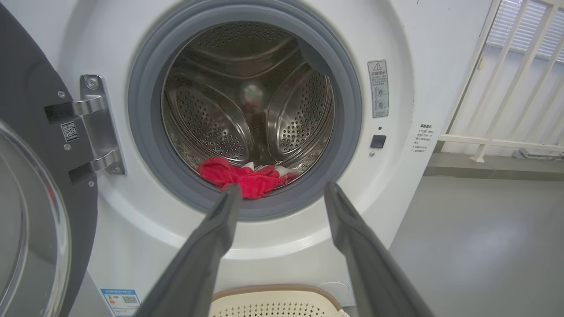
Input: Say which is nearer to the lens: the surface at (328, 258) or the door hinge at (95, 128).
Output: the door hinge at (95, 128)
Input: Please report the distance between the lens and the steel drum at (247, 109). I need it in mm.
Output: 653 mm
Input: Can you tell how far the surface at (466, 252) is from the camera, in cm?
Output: 79.6 cm
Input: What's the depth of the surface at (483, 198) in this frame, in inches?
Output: 45.9 in
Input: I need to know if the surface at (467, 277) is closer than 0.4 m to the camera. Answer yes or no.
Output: no
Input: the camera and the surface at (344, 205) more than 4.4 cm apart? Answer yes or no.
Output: yes
